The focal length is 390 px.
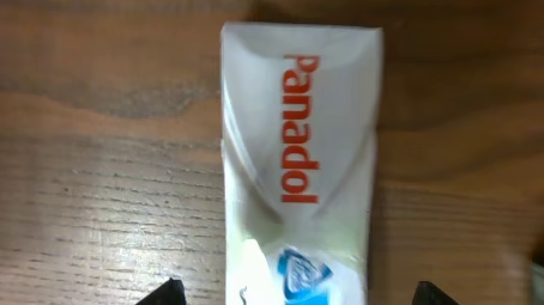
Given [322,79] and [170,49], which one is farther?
[170,49]

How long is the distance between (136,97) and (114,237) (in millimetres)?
57

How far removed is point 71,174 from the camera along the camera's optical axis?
155 millimetres

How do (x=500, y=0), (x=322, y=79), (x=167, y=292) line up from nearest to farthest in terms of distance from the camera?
1. (x=167, y=292)
2. (x=322, y=79)
3. (x=500, y=0)

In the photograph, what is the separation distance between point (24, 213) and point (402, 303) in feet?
0.52

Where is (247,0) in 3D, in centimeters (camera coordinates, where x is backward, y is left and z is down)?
(-14.1, 0.8, -5.4)

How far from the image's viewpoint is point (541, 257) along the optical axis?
15.2 centimetres

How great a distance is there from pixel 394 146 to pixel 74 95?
12.2 centimetres

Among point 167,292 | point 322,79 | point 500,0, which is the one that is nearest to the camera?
point 167,292

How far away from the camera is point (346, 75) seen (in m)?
0.12

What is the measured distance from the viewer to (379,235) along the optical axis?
0.503 ft

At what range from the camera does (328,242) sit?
12.2 centimetres

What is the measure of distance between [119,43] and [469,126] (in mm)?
134

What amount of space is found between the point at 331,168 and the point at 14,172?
4.84 inches

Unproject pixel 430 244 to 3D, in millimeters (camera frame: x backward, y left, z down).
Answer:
(-153, -65, 38)

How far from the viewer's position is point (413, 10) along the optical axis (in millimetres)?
139

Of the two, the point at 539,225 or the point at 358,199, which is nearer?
the point at 358,199

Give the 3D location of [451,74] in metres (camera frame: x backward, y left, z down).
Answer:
(-0.142, -0.067, -0.029)

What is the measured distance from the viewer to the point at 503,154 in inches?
5.74

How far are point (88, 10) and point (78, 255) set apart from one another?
0.10 metres

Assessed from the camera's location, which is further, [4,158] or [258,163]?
[4,158]

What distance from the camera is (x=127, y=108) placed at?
15.0cm

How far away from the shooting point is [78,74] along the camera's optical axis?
0.15m
